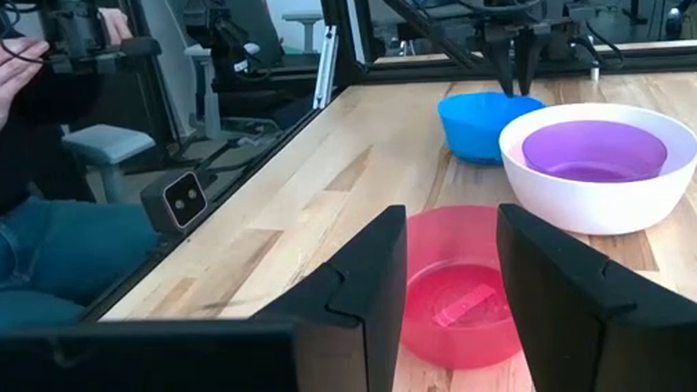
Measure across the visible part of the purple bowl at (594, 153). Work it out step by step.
Physical size ≈ 12.3 cm
Edge pixels: (522, 151), (667, 151)
Size in pixels = 667 - 522 = 145 px
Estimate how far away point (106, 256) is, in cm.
51.9
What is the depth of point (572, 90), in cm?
66.6
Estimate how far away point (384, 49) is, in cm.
84.8
